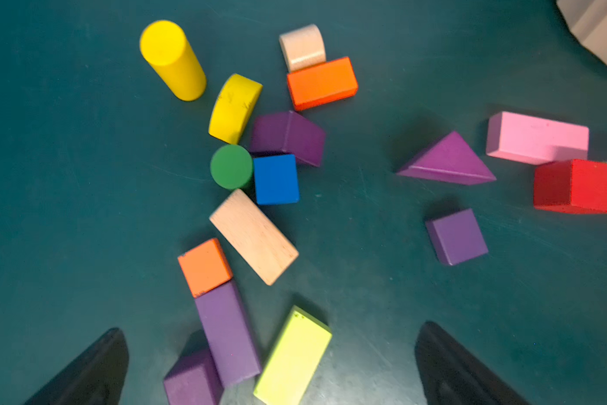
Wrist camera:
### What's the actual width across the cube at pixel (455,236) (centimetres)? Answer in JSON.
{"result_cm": 3.3}

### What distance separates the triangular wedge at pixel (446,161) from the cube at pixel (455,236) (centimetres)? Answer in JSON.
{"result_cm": 5.0}

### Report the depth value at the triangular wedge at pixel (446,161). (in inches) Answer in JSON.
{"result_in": 7.8}

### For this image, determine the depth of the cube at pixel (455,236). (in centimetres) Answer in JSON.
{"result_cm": 20.4}

